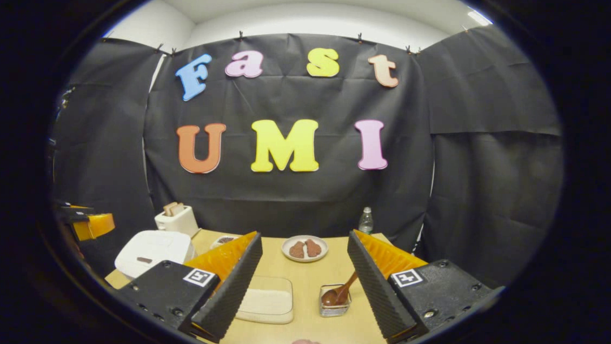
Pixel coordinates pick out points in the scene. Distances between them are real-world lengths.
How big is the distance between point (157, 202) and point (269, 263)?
0.857 meters

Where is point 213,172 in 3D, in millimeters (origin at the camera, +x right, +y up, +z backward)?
(-510, -5, -878)

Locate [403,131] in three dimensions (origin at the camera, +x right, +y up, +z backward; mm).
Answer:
(629, 293, -969)

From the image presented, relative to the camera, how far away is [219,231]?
88.8 cm

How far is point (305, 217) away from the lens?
3.058ft

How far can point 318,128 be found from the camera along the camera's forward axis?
0.943 meters

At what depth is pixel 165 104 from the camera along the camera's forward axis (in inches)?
29.26

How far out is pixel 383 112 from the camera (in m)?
0.950

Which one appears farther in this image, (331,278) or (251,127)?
(251,127)

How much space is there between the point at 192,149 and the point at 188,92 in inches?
16.62

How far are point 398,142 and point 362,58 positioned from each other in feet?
2.396

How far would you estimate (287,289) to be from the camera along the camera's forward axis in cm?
39.6

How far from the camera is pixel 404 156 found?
3.158ft

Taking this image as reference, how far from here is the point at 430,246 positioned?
32.78 inches

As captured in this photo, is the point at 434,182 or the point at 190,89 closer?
the point at 190,89

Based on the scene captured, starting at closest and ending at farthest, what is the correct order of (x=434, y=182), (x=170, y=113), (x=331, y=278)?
1. (x=331, y=278)
2. (x=170, y=113)
3. (x=434, y=182)

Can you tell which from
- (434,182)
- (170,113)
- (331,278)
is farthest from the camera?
(434,182)

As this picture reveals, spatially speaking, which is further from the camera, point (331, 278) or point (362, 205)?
point (362, 205)

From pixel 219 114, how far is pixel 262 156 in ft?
1.246

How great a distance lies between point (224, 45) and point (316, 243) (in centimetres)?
151.4

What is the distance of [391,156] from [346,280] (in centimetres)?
80.9

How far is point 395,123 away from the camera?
942mm

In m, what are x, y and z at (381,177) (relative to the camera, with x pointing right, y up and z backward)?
(0.447, -0.037, -0.959)
